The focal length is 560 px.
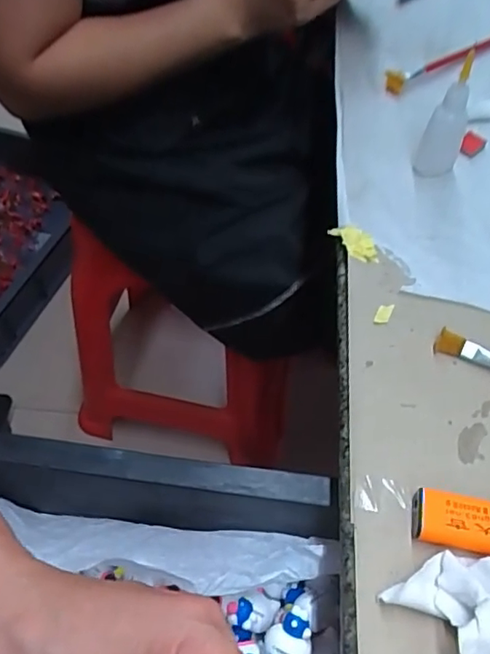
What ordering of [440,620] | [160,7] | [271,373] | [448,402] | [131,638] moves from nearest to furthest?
1. [131,638]
2. [440,620]
3. [448,402]
4. [160,7]
5. [271,373]

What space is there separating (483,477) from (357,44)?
455mm

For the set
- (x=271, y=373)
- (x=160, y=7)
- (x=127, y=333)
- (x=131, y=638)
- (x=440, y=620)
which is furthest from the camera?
(x=127, y=333)

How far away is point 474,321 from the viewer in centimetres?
33.9

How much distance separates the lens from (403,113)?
1.574 ft

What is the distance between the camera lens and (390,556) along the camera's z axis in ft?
0.82

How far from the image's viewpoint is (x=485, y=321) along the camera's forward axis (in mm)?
340

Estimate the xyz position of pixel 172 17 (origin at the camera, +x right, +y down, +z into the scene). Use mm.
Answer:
(-64, -278, 521)

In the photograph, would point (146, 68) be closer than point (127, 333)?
Yes

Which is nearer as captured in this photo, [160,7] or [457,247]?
[457,247]

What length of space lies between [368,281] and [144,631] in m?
0.24

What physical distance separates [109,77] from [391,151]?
0.28 metres

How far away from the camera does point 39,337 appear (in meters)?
1.17

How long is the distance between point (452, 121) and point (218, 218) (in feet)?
0.86

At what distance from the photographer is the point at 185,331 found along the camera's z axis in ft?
4.01

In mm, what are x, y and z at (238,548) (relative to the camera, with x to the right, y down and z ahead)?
(-4, 128, 323)

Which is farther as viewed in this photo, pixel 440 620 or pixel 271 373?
pixel 271 373

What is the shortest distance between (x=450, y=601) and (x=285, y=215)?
16.54 inches

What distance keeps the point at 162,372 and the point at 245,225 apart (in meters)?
0.75

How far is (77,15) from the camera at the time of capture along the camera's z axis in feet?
1.63

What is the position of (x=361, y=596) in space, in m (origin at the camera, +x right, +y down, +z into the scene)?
(0.051, 0.119, 0.243)

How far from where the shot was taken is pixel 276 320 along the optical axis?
626 mm

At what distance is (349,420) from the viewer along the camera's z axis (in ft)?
0.98
